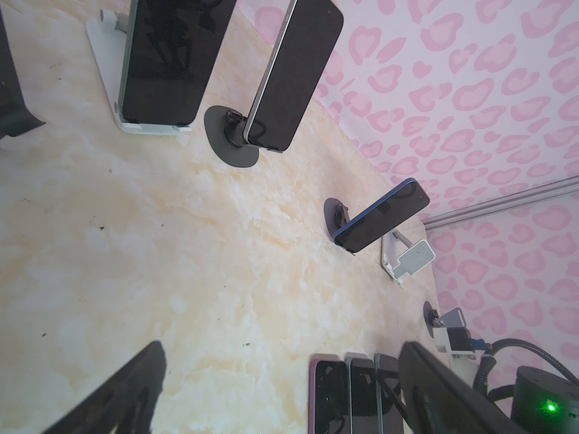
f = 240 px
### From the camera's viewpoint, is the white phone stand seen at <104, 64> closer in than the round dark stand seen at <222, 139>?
Yes.

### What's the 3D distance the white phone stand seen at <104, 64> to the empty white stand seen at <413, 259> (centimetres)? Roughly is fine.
57 cm.

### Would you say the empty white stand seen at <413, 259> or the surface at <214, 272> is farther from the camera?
The empty white stand seen at <413, 259>.

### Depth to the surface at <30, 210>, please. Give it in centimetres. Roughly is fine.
16 cm.

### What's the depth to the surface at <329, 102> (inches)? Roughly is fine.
23 in.

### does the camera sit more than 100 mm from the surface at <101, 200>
Yes.

